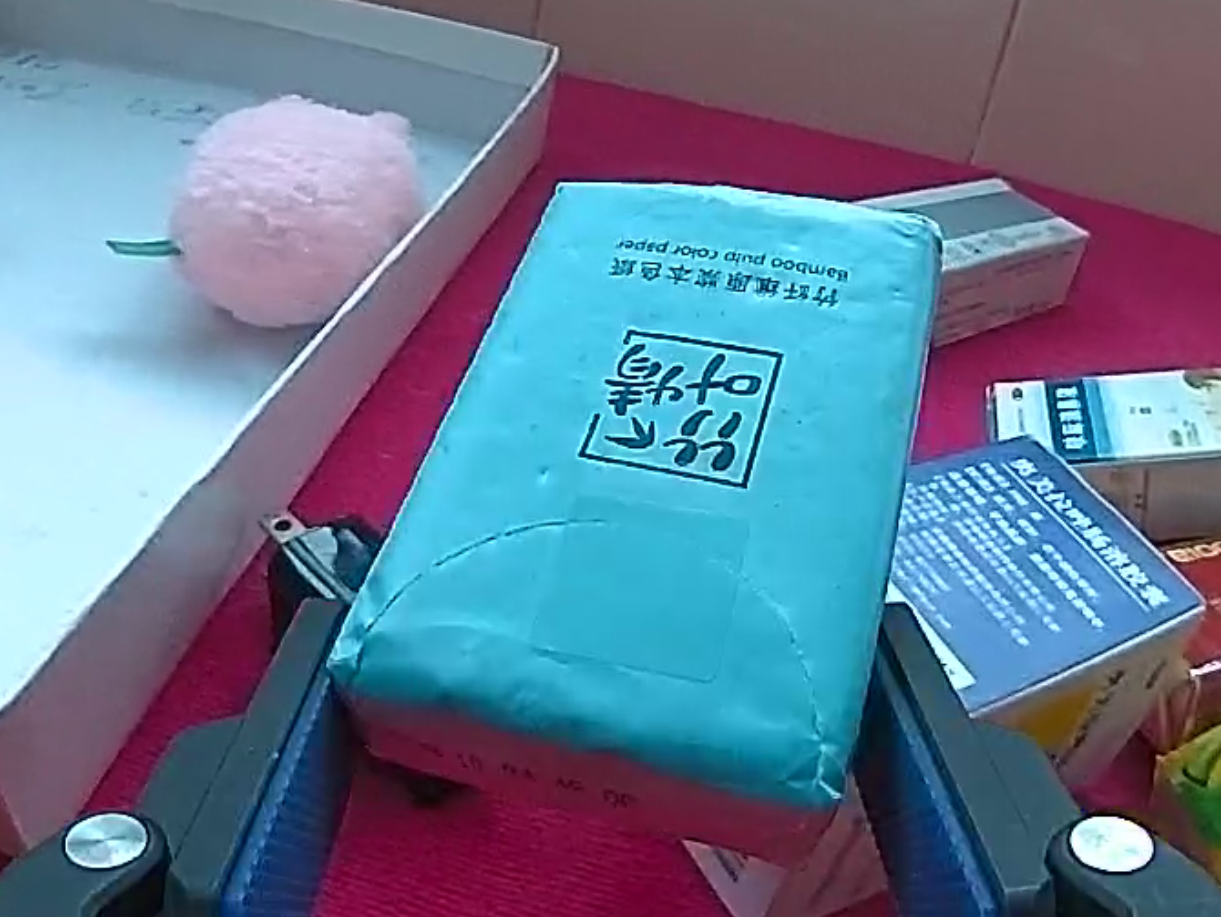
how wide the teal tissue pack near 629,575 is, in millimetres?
~48 millimeters
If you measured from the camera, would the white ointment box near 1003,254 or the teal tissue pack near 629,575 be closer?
The teal tissue pack
